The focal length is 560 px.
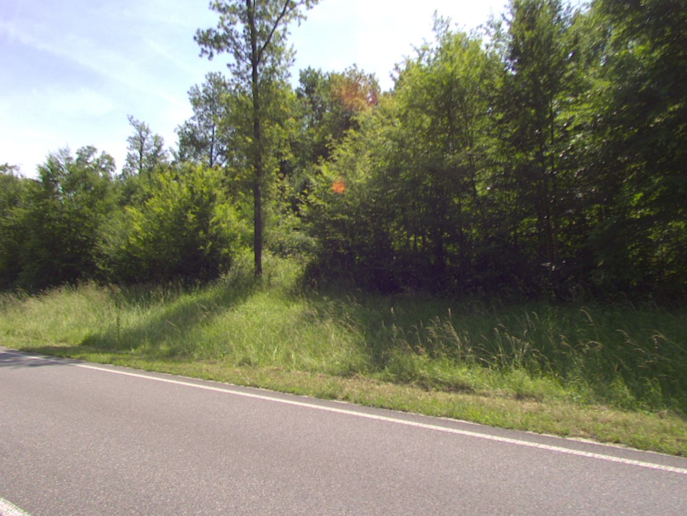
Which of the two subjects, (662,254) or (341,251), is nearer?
(662,254)

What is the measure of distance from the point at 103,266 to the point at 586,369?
22.3m

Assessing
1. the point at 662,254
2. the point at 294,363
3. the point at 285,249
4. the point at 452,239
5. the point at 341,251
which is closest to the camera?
the point at 294,363

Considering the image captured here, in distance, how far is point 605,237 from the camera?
13.6 m

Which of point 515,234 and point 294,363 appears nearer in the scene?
point 294,363

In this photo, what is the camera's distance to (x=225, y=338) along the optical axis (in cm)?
1353

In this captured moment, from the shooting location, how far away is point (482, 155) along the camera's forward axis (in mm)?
13183

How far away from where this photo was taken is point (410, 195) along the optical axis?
15242mm

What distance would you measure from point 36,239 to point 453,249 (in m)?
24.2

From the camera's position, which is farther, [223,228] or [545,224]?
[223,228]

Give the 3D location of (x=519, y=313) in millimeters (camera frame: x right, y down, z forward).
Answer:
(3873, 1191, 12533)

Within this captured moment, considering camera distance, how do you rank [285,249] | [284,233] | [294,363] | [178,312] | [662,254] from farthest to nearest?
1. [285,249]
2. [284,233]
3. [178,312]
4. [662,254]
5. [294,363]

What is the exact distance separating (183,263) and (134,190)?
33252 mm

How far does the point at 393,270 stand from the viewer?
15785mm

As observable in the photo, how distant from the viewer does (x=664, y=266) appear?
11.7 metres

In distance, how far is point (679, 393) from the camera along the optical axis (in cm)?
750

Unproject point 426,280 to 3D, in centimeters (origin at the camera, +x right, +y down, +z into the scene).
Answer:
(227, 61, 1545)

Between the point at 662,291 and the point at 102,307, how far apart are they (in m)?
17.5

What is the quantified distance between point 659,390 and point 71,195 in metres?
26.9

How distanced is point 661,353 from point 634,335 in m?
0.99

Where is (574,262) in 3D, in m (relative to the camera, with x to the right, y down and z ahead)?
(5.27, 0.11, 13.10)

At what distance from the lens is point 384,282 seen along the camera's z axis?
1677cm

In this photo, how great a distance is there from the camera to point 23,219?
25155 mm
